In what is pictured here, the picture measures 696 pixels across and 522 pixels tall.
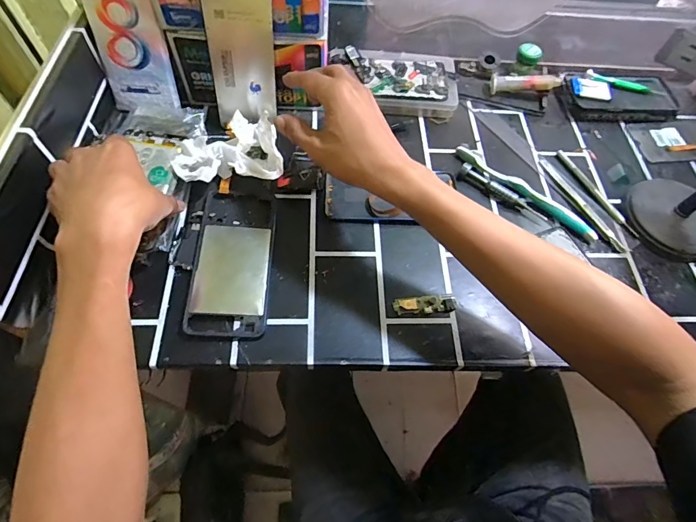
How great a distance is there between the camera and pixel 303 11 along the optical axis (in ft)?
1.37

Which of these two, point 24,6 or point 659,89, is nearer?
point 659,89

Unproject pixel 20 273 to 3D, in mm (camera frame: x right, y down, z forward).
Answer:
(-293, 12, 356)

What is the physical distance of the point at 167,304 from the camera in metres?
0.38

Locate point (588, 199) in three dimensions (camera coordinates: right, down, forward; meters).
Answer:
(0.287, -0.073, 0.473)

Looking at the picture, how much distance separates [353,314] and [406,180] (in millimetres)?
149

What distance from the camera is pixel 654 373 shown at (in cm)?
26.8

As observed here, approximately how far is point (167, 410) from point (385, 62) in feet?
2.44

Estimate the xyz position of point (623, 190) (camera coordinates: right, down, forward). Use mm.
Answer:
(332, -85, 479)

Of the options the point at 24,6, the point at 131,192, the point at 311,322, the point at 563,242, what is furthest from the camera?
the point at 24,6

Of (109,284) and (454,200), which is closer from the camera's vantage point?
(109,284)

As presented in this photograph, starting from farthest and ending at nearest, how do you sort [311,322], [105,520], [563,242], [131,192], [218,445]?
[218,445], [563,242], [311,322], [131,192], [105,520]

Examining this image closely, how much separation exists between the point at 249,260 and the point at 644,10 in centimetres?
181.5

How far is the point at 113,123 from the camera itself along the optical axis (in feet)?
1.62

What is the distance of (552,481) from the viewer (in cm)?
54.7

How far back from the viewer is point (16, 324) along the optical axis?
0.35m

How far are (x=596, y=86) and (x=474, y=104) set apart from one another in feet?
0.53

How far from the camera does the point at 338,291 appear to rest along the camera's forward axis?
1.320ft

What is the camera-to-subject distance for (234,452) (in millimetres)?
996

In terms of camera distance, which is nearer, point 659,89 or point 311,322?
point 311,322

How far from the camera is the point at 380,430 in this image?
3.502 ft

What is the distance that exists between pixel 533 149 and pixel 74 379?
1.756 feet

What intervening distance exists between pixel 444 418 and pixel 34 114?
1.07m
